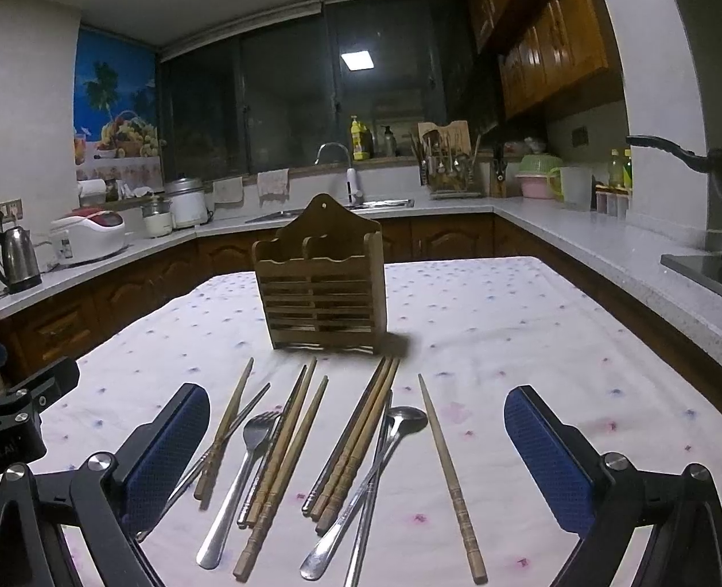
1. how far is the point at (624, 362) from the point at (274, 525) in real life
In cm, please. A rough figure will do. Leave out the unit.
36
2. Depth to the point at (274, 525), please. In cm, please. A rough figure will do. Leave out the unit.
19
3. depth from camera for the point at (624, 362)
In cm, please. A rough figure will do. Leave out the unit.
29
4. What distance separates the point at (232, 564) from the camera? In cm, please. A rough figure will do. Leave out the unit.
15
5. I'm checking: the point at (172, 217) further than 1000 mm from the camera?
yes
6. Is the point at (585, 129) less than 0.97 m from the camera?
no
